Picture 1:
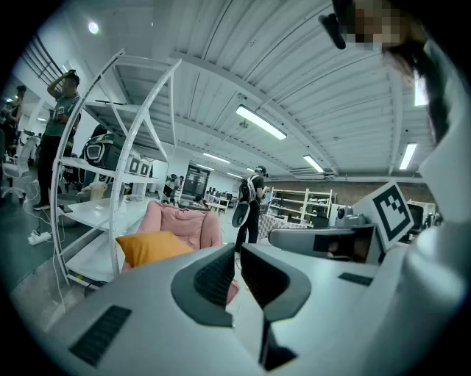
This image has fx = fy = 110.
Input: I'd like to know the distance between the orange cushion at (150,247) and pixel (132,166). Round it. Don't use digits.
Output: three feet
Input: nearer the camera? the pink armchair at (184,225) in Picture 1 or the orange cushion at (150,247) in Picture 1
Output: the orange cushion
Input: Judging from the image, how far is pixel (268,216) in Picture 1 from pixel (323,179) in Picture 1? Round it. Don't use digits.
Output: eleven feet
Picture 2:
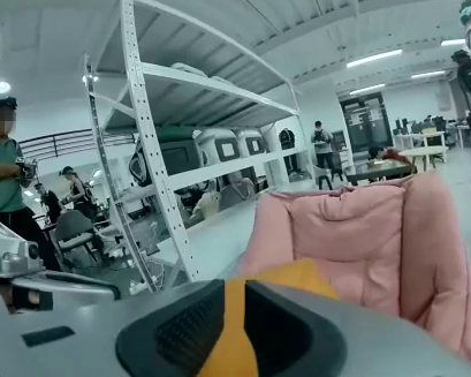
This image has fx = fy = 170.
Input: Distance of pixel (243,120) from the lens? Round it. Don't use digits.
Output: six feet
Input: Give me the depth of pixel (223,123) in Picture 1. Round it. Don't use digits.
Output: nine feet
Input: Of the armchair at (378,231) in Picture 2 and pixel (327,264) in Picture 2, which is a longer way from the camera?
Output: pixel (327,264) in Picture 2
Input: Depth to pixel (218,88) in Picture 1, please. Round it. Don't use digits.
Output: five feet
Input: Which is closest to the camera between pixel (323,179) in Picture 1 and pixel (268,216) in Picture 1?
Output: pixel (268,216) in Picture 1
